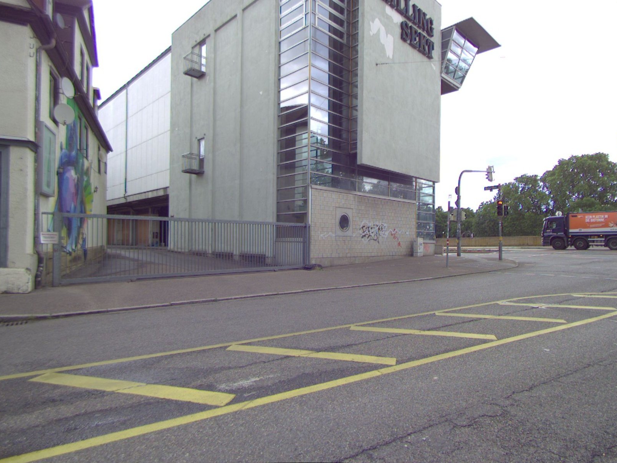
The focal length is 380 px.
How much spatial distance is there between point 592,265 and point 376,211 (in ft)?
33.0

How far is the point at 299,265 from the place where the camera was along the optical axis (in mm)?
17146

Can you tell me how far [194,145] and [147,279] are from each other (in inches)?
605

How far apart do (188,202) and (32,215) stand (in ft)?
50.9

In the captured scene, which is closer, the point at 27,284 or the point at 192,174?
the point at 27,284

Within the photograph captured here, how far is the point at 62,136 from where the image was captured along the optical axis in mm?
13464

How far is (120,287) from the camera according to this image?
10.2 meters

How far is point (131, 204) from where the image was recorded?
4327 cm

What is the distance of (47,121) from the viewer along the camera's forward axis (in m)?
11.6

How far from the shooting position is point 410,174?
2235 cm

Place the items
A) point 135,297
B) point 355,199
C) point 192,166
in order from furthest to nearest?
1. point 192,166
2. point 355,199
3. point 135,297

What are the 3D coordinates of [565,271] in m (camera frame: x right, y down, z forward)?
(9.41, 1.39, 13.85)

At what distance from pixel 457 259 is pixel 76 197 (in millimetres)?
17854

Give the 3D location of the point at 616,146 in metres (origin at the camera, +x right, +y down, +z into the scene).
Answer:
(32.10, -8.49, 39.55)

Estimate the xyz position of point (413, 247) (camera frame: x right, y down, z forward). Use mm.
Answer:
(6461, 964, 23365)

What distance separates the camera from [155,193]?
3350cm

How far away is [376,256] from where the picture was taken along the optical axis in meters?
21.3

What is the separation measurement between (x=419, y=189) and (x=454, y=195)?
337 centimetres

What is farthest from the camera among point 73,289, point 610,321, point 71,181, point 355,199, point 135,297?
point 355,199

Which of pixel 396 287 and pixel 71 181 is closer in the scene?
pixel 396 287

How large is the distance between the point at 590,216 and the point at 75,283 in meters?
40.6

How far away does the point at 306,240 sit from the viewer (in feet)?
56.8

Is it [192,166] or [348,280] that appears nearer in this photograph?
[348,280]
